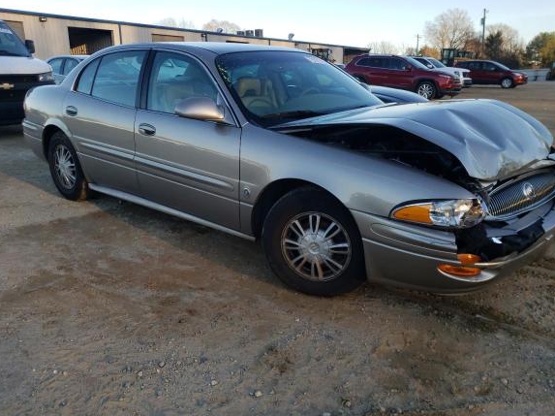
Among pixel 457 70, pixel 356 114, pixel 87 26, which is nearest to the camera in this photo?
pixel 356 114

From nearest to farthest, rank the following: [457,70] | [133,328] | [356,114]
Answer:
[133,328]
[356,114]
[457,70]

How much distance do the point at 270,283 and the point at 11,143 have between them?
288 inches

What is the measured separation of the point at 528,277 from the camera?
338 cm

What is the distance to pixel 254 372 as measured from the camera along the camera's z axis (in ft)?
8.02

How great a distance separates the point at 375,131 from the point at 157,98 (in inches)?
75.2

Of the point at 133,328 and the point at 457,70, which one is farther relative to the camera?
the point at 457,70

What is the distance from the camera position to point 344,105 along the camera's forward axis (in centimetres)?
384

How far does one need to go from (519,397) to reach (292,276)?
1.46m

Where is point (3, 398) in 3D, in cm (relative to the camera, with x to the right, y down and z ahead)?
(-129, 89, 228)

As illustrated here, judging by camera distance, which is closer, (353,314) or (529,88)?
(353,314)

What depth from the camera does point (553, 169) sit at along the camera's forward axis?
336cm

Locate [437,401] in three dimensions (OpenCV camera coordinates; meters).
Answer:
(0.75, 0.91, 2.23)

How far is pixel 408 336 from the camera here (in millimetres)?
2731

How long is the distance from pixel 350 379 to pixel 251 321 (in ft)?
2.50

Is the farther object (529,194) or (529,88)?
(529,88)

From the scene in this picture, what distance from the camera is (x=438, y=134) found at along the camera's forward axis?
2791 millimetres

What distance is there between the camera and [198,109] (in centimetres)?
329

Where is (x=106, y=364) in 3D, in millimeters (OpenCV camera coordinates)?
(-896, 816, 2522)

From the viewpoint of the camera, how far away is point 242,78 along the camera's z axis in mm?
3634

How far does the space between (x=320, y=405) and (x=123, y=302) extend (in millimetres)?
1560

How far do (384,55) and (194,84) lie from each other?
653 inches

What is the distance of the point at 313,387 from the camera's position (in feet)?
7.64
